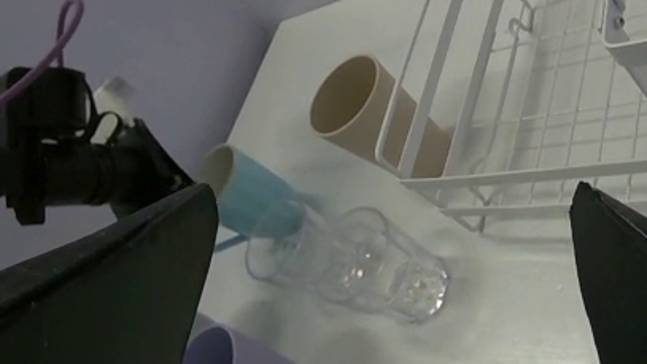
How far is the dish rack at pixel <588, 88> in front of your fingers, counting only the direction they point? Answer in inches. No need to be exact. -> 12 in
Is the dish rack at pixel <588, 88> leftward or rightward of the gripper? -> right
